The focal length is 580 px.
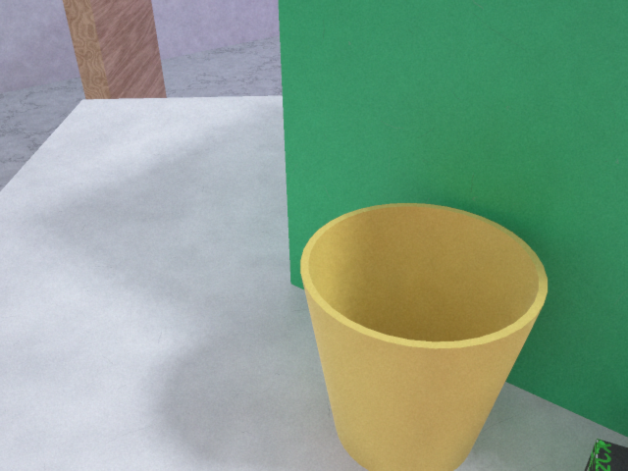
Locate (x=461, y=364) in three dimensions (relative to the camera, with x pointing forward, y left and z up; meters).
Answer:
(0.188, -0.048, -0.042)

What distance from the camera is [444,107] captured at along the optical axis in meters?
0.240

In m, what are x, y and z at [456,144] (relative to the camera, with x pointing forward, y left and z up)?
(0.244, -0.060, 0.038)

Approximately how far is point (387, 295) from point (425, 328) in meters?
0.025

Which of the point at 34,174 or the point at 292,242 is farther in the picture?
the point at 34,174

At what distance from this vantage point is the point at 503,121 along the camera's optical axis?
0.227 metres

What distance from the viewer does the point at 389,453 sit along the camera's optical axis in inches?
9.05

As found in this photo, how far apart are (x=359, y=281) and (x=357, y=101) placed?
0.082 m

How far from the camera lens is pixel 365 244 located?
258 mm

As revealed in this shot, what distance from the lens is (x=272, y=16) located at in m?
4.268

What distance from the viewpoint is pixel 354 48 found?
0.253 metres

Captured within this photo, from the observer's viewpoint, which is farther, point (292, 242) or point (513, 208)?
point (292, 242)

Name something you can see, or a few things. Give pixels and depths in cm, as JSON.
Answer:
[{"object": "cup", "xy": [424, 298], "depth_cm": 27.2}]

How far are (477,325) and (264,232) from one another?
0.613 ft

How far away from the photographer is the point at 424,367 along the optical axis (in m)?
0.189

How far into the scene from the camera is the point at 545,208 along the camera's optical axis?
233 millimetres

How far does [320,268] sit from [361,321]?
48 mm

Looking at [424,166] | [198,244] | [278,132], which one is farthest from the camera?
[278,132]
